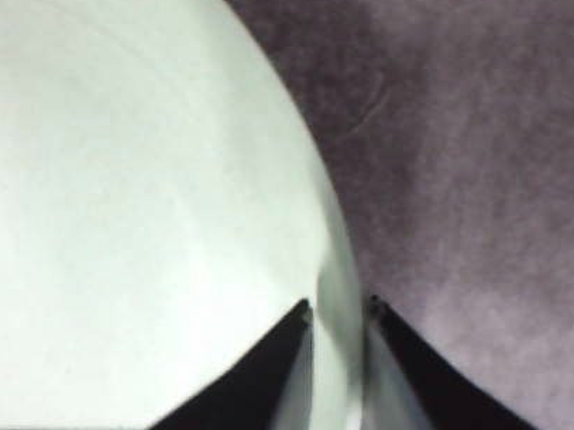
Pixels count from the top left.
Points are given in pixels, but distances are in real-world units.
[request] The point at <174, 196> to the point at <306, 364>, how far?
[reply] As the crow flies, the point at <174, 196> to the point at <306, 364> is 6.2 cm.
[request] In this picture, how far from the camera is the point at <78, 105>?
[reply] The distance between the lens and the point at <78, 105> is 15.8 cm.
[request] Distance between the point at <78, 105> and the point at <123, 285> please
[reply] The segment joining the point at <78, 105> and the point at <123, 285> has a length of 4.6 cm.
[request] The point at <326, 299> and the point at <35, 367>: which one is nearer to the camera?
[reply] Weighing the point at <326, 299> against the point at <35, 367> for camera distance, the nearer is the point at <326, 299>.
